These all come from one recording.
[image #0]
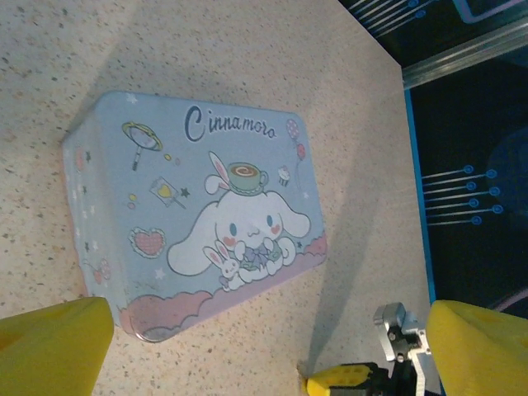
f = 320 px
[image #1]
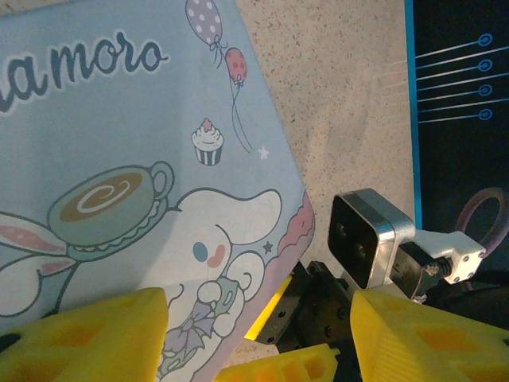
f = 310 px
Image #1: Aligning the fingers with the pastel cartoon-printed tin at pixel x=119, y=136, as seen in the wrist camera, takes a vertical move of 4.6 cm up.
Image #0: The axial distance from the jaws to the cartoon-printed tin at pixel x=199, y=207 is 9.5 cm.
